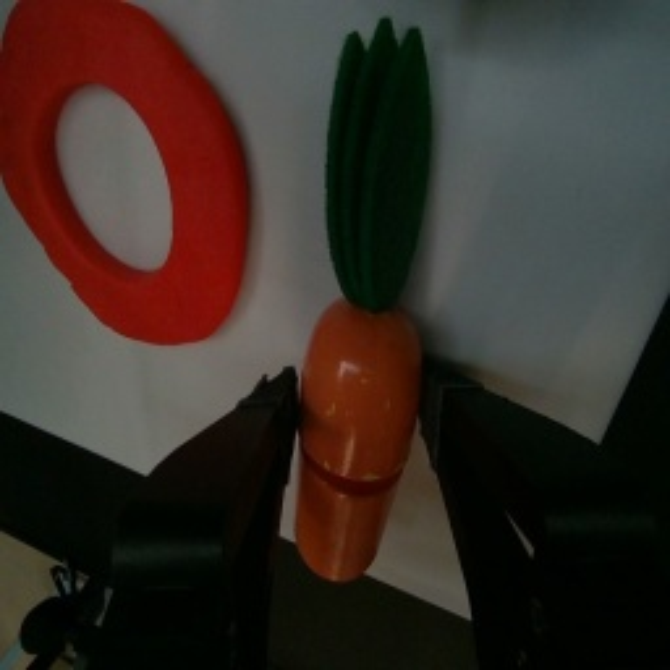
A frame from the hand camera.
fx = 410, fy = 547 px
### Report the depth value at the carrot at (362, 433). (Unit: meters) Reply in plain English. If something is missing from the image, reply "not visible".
0.122 m or so.

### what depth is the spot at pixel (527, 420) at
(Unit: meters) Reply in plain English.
Somewhere near 0.095 m.

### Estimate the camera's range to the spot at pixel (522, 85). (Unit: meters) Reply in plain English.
It's about 0.108 m away.

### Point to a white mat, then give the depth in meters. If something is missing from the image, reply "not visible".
(550, 187), 0.114 m

